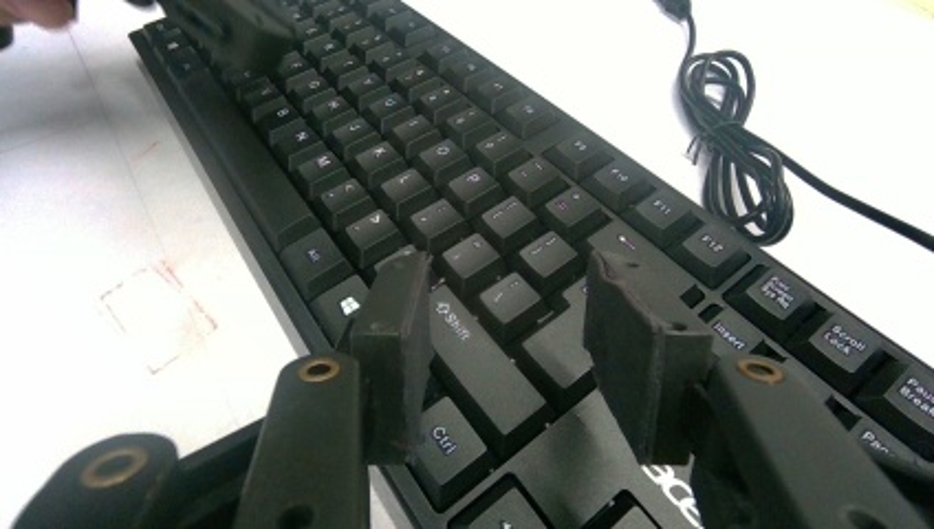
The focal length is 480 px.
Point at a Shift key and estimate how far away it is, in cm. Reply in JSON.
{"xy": [501, 402], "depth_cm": 12.1}
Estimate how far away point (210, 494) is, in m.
0.06
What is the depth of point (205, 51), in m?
0.23
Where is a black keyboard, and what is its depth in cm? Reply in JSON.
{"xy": [384, 150], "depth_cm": 17.8}
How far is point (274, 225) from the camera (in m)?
0.16
